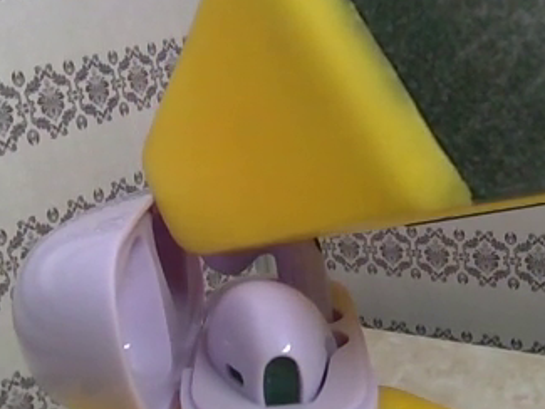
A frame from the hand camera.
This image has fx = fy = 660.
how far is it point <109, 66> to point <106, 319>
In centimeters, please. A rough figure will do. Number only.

67

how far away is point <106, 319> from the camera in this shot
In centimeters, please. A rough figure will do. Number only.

6

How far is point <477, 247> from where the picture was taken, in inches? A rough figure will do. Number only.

30

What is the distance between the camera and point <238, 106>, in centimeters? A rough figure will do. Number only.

7

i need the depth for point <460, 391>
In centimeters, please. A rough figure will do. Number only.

66

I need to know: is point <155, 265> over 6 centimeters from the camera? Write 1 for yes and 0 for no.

1

